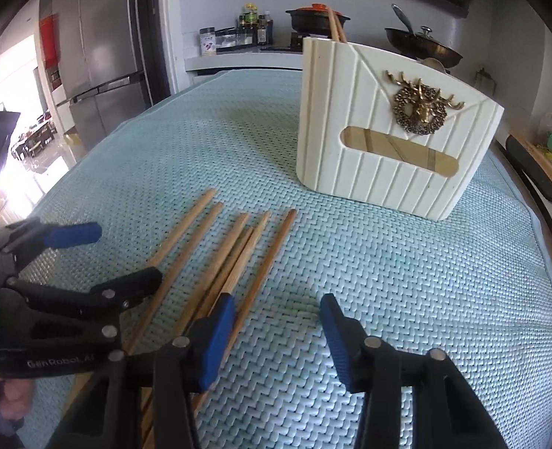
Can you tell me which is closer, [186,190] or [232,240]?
[232,240]

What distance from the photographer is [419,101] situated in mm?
107

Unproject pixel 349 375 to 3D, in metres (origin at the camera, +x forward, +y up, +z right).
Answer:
(0.062, -0.051, 0.025)

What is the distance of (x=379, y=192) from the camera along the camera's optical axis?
0.567 feet

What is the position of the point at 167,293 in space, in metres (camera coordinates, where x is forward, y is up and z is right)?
(0.131, -0.044, -0.071)

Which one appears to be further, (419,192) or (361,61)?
(419,192)

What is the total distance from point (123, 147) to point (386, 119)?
1.113ft

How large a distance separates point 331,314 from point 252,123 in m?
0.27

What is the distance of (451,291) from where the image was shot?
0.425ft

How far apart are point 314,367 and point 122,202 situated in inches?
8.65

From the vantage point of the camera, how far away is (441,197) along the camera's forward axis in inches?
6.04

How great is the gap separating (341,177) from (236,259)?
10.2 centimetres

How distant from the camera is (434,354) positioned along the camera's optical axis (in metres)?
0.06

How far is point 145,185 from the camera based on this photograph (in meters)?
0.21

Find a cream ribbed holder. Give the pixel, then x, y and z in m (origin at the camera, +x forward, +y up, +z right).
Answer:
(387, 137), at (0.136, 0.061, 0.077)

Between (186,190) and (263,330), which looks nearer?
(263,330)

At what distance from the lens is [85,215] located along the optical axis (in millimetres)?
182

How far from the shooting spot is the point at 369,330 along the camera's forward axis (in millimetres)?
116
